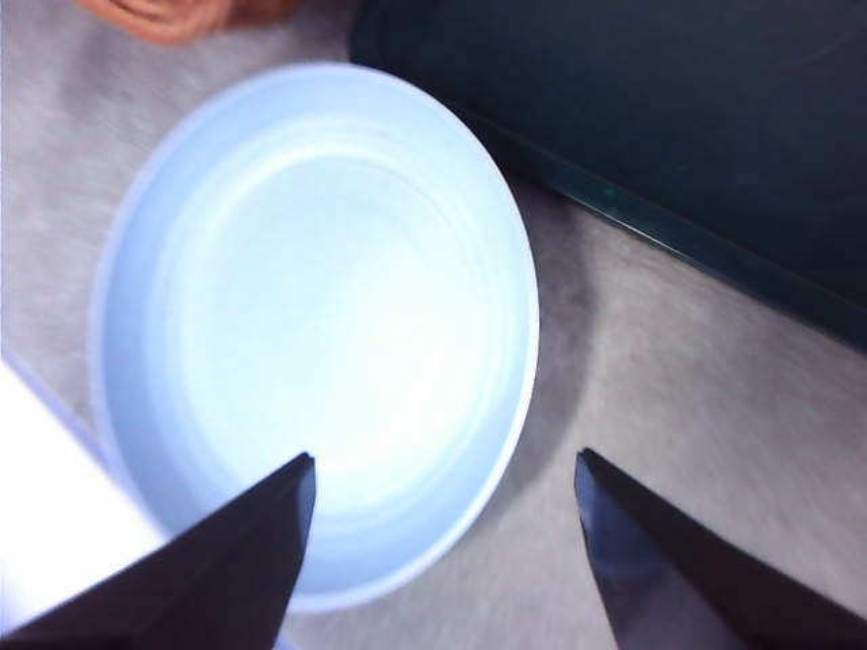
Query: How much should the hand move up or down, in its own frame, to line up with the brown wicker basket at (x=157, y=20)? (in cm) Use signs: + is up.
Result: 9.4
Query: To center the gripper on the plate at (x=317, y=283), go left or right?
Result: left
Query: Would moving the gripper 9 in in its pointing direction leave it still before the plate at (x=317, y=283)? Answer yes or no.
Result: no
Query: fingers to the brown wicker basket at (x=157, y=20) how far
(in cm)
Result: 20.1
